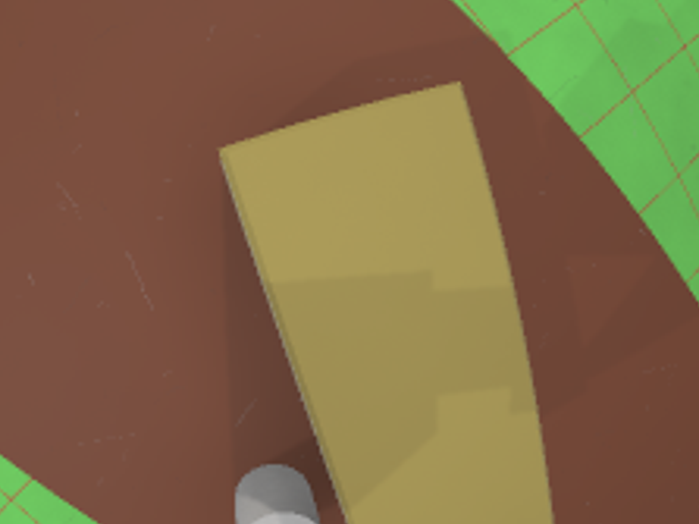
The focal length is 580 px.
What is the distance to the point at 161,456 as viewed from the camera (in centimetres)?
18.6

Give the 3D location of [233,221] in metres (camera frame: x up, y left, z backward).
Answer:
(0.013, 0.037, -0.183)

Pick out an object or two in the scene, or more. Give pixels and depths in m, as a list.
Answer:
- block [402, 343]: 0.121 m

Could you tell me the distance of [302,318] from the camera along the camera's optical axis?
0.382ft

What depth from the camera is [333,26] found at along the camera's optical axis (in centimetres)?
18.2

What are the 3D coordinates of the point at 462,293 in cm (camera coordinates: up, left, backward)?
(-0.6, -2.4, -12.3)

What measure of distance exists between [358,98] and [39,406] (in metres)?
0.149

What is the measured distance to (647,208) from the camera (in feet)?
0.704

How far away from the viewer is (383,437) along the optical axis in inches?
4.85

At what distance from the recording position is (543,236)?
0.205 metres

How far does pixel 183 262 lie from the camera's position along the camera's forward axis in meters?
0.181

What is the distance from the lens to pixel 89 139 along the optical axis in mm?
170
